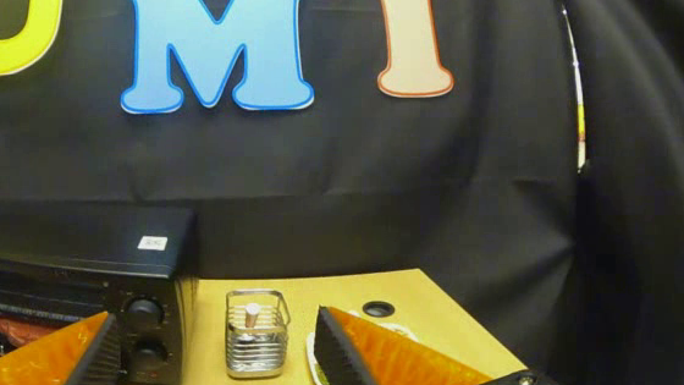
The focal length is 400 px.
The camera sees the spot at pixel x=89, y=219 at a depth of 42.6 cm.
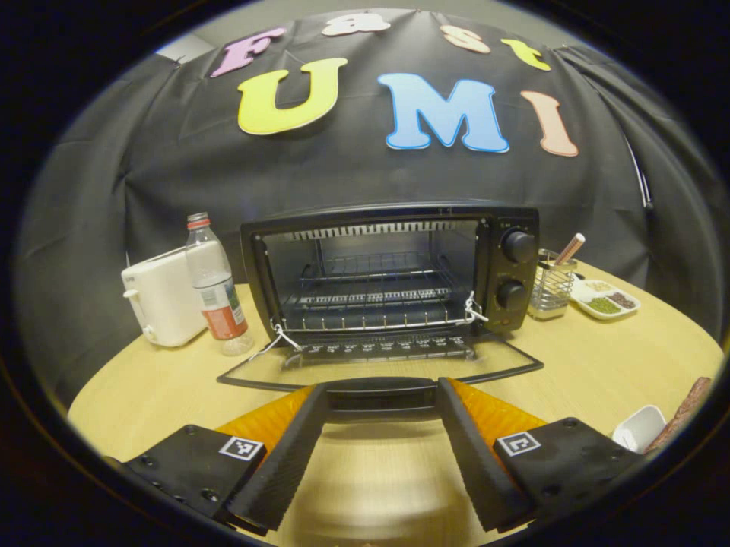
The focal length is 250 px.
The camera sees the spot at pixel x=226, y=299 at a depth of 31.2 cm.
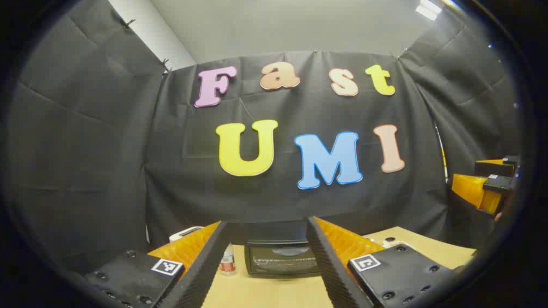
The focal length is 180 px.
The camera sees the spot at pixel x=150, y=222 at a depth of 84.4 cm.
